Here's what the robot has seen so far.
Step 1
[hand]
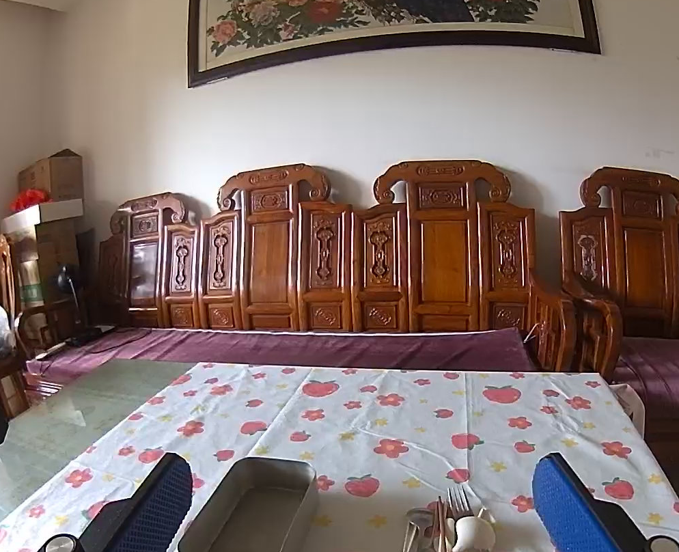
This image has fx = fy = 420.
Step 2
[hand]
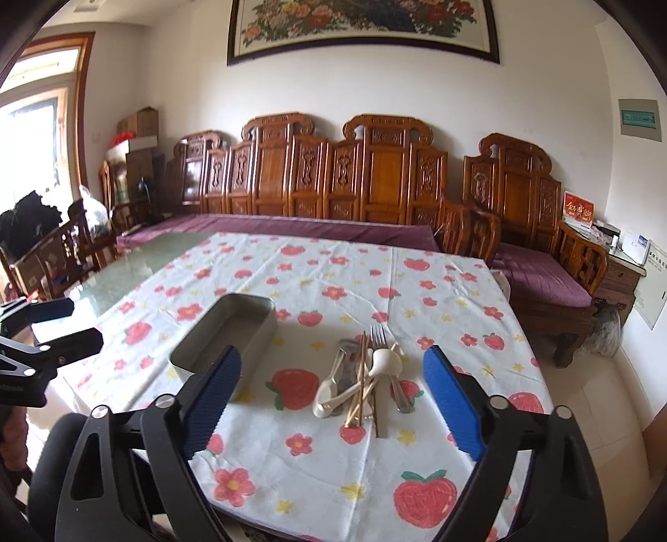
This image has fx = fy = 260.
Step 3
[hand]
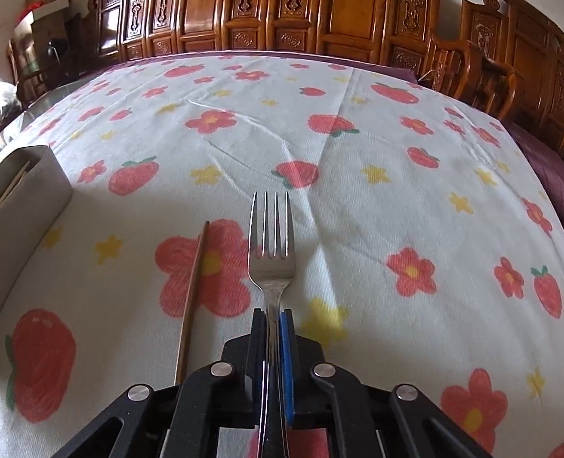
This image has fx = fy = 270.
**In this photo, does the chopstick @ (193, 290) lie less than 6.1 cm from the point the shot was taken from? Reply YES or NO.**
NO

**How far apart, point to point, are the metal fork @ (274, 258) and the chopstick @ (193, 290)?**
It comes to 5 cm.

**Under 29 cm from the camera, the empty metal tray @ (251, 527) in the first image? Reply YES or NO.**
NO

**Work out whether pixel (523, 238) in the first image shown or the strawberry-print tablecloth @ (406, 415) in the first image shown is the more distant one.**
Pixel (523, 238) in the first image shown, I'd say.

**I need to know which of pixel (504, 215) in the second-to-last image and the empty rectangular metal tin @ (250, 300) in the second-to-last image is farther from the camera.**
Pixel (504, 215) in the second-to-last image is the more distant one.

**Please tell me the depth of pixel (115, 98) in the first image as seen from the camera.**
Pixel (115, 98) in the first image sits about 196 cm away.

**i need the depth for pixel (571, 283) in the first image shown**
It's roughly 133 cm from the lens.

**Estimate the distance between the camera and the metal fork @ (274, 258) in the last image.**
Close to 15 cm.

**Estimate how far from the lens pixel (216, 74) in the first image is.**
Pixel (216, 74) in the first image sits about 176 cm away.

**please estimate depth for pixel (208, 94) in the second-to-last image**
It's roughly 139 cm from the lens.

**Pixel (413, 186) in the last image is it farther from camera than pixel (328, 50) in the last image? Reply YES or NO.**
NO

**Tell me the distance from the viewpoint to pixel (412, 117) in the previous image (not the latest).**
The camera is 121 cm from pixel (412, 117) in the previous image (not the latest).

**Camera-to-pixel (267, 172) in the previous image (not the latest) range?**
151 cm from the camera.

